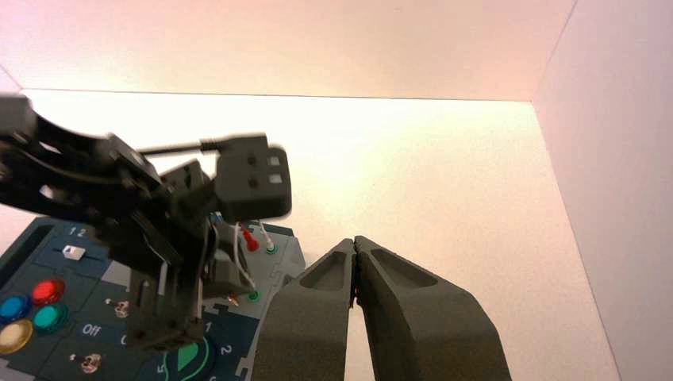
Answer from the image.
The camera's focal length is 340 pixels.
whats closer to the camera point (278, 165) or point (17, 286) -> Point (278, 165)
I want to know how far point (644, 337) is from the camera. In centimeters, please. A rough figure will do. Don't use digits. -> Thirty-three centimetres
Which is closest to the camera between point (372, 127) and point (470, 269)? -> Point (470, 269)
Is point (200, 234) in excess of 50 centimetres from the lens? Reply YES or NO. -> NO
